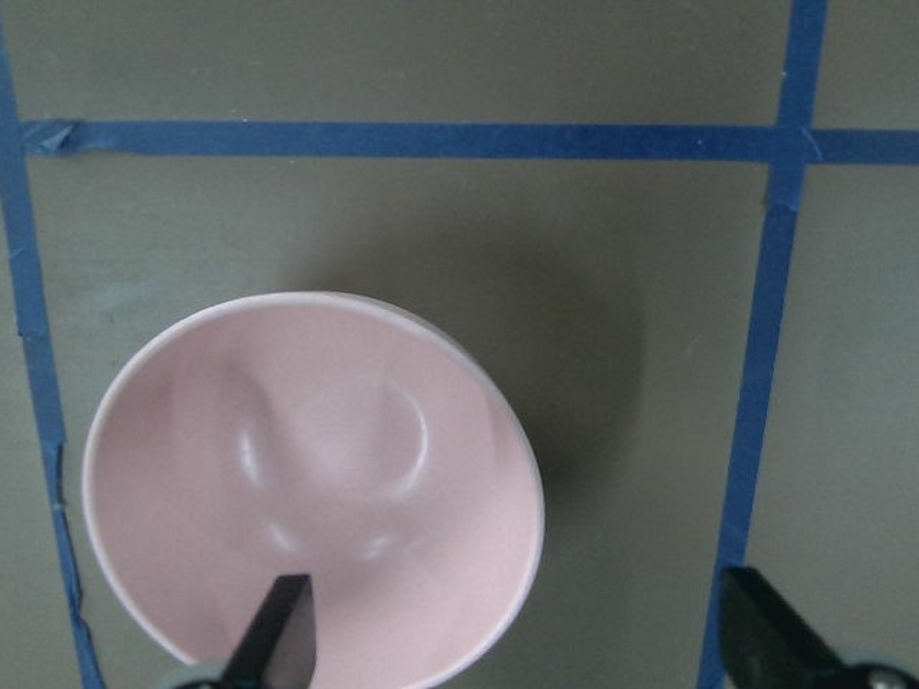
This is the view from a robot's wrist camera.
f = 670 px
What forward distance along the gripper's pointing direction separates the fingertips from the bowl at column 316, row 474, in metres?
0.065 metres.

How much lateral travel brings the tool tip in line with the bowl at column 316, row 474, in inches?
2.4 inches left.

